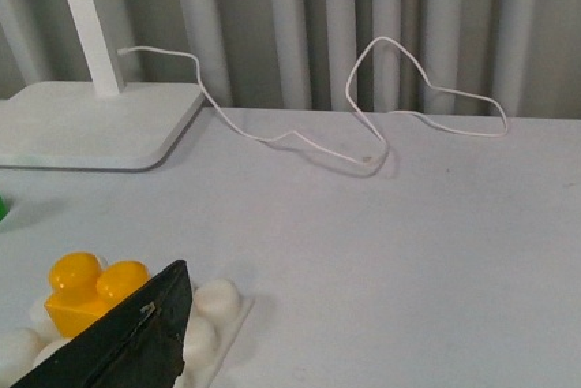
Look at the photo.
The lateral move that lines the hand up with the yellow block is 16cm to the left.
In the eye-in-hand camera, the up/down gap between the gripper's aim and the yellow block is 14cm down.
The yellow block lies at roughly 30cm from the camera.
